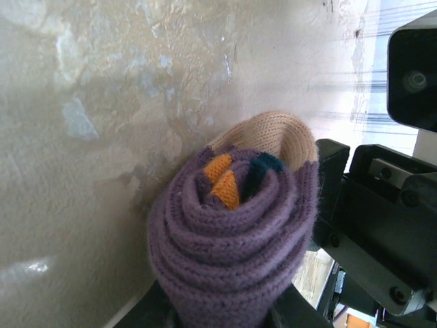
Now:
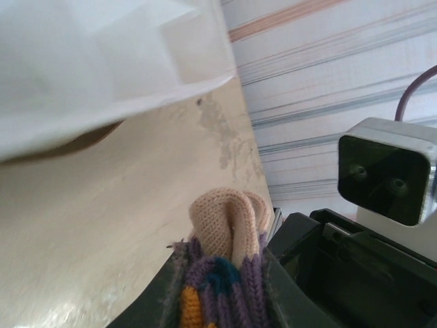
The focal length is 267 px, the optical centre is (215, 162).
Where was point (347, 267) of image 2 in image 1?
moved
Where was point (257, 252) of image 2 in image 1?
on the gripper
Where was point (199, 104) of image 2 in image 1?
[356, 35]
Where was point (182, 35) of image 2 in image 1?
out of view
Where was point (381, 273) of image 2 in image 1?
moved
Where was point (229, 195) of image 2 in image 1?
moved
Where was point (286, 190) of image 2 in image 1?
hidden
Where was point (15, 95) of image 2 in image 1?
out of view
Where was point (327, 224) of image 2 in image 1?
on the gripper
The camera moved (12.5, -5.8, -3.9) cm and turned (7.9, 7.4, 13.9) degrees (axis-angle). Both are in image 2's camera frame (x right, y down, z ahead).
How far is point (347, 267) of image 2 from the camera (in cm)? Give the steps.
Same point in image 1: it moved, so can't triangulate
Depth by eye ~ 14.6 cm
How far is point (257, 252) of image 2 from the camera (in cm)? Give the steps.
Same point in image 1: it moves with the camera, so can't triangulate
Depth by eye ~ 7.0 cm
